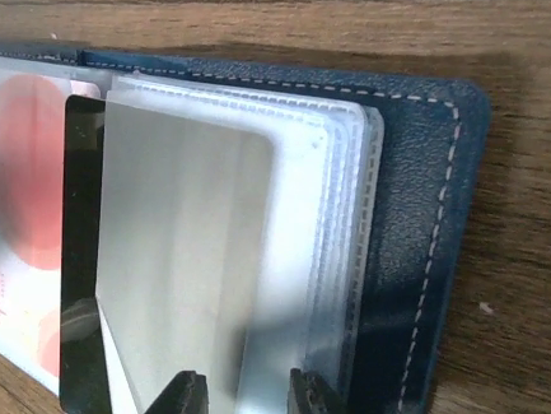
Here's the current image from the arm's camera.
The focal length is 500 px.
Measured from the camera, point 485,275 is 8.1 centimetres away.
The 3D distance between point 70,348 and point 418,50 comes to 11.0 centimetres.
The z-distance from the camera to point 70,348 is 12.8 centimetres.
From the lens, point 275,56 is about 9.9 centimetres away.
